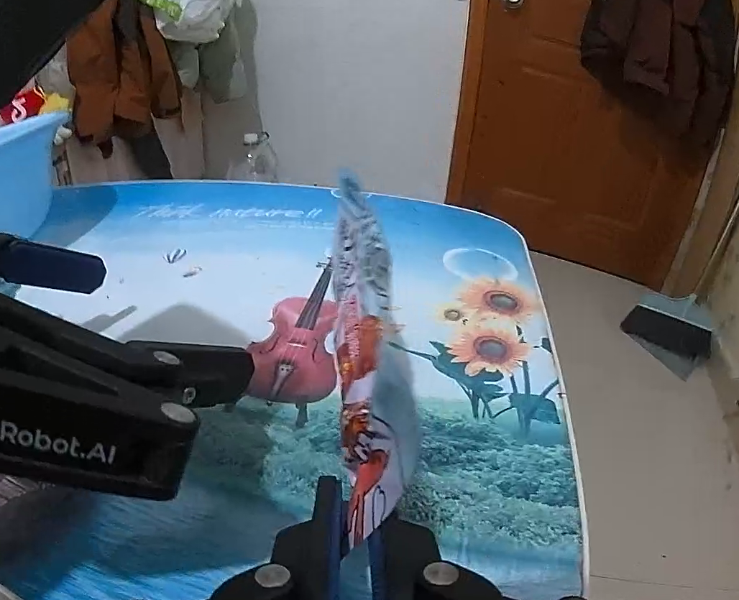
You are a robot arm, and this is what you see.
**Question:** Is the spot at pixel (408, 290) set back farther from the camera than the spot at pixel (62, 85)?
**Answer:** Nope.

**Question:** How far from the camera would you say the spot at pixel (149, 240) is, in cm? A rough figure will do. Write numbers in words.
**Answer:** Twenty-nine centimetres.

**Question:** Where along the depth axis is the spot at pixel (704, 305), counting from the camera, in cm? A rough figure will do. Write numbers in words.
**Answer:** One hundred twenty centimetres.

**Question:** Please report the distance between the lens and the spot at pixel (686, 359). (in cm) A rough figure will do. Write numbers in words.
**Answer:** One hundred eleven centimetres.

**Question:** distance from camera to the spot at pixel (167, 102), in cm? A rough figure will do. Write numbers in words.
**Answer:** One hundred eleven centimetres.

